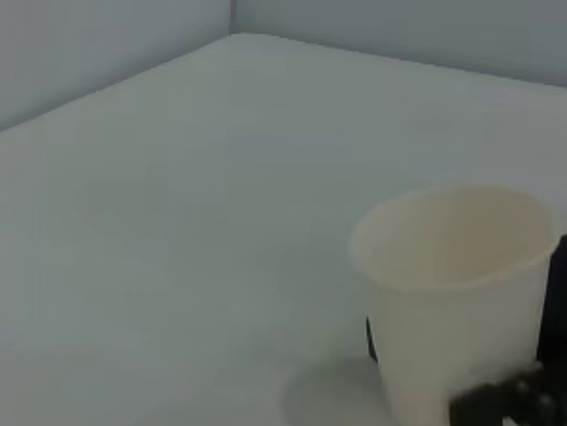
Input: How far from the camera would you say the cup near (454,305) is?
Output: About 40.1 cm from the camera.
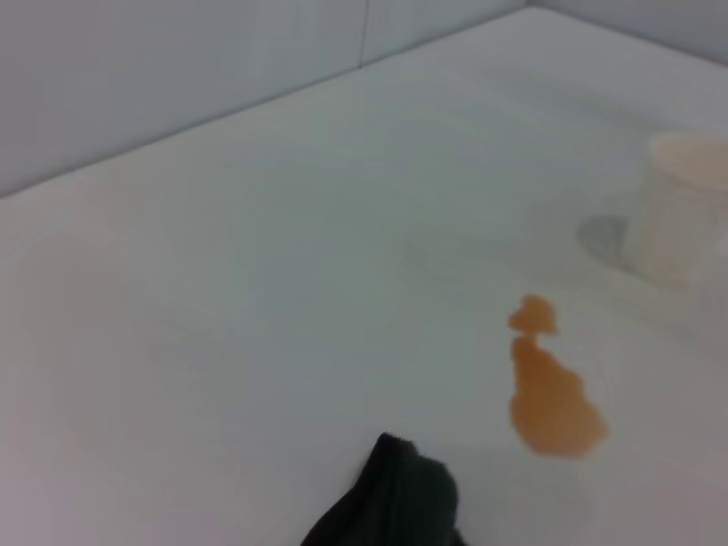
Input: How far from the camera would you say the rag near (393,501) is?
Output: About 29.2 cm from the camera.
